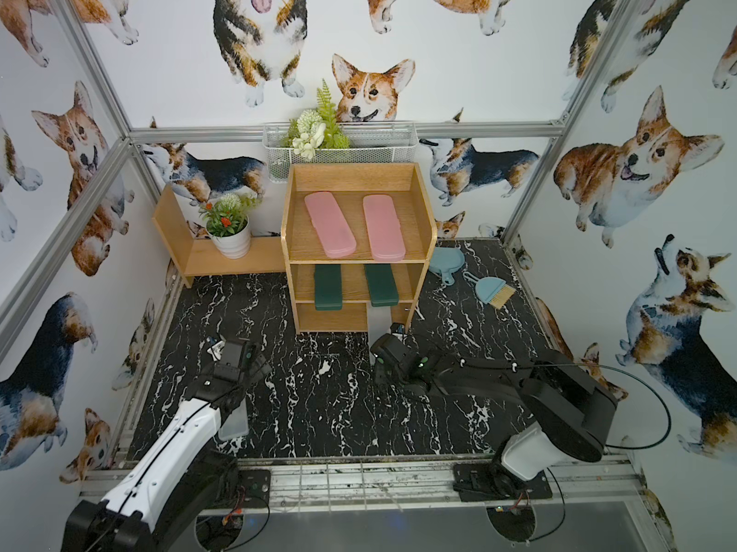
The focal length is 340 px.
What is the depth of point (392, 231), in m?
0.792
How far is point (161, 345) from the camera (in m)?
0.998
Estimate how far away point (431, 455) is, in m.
0.807
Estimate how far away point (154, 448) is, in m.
0.486
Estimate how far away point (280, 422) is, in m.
0.847
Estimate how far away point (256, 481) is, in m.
0.759
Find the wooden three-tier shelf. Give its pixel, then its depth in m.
(413, 213), 0.862 m
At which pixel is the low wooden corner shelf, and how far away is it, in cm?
(195, 257), 111.7 cm
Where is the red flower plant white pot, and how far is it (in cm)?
(228, 223), 99.4 cm
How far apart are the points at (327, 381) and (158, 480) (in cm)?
51.1
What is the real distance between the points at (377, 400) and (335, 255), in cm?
40.2
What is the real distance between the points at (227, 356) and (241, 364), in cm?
3.1
